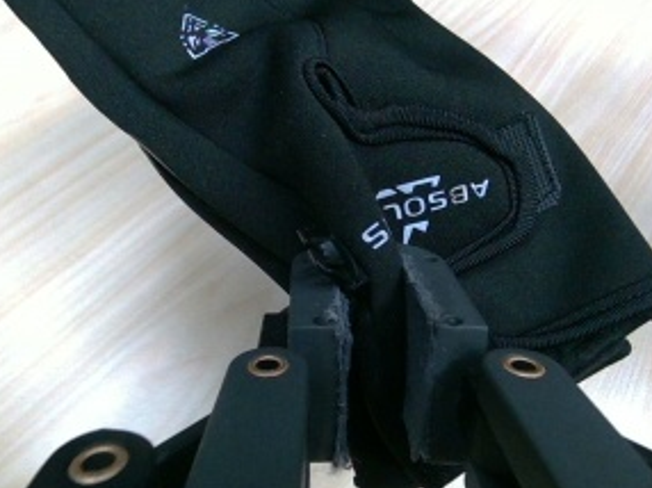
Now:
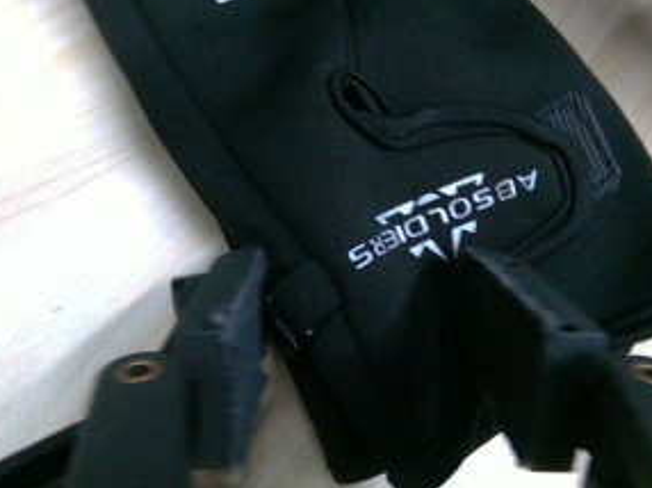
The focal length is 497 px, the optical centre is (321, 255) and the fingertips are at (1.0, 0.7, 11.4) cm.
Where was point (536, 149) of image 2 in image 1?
[489, 159]
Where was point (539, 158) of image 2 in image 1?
[490, 168]
